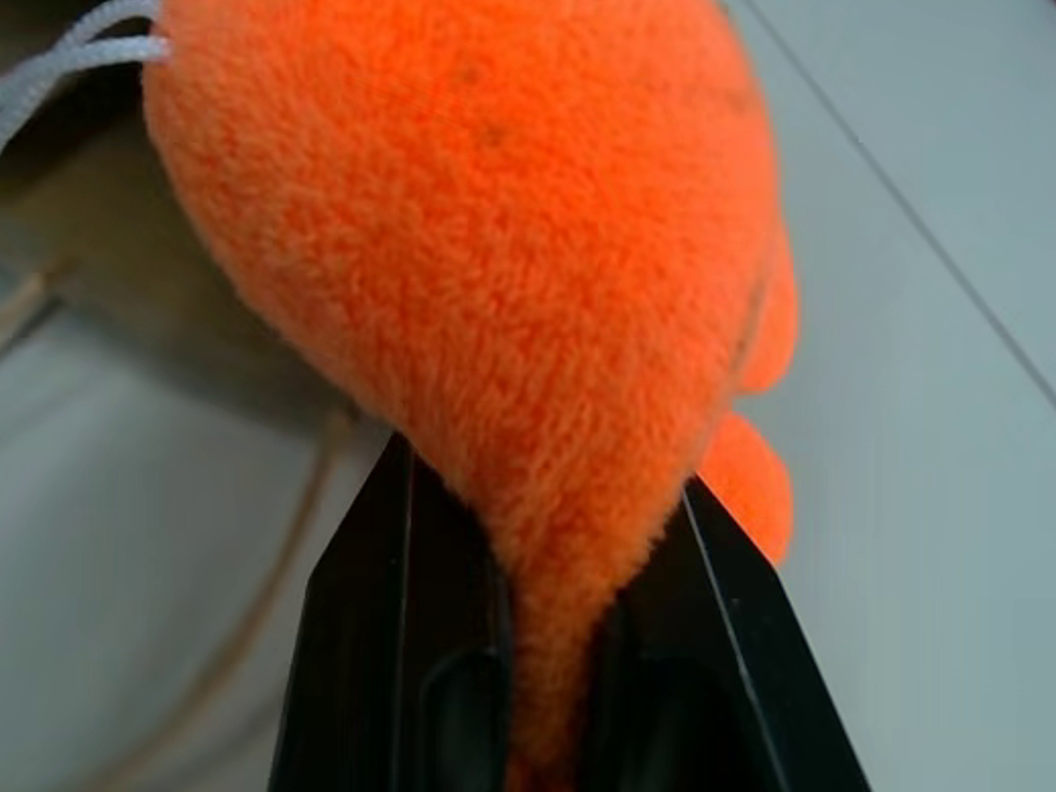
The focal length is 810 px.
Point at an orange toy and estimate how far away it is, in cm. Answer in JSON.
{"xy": [456, 117], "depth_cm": 6.5}
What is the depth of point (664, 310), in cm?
6.2
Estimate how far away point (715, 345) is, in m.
0.063
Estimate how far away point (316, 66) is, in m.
0.066
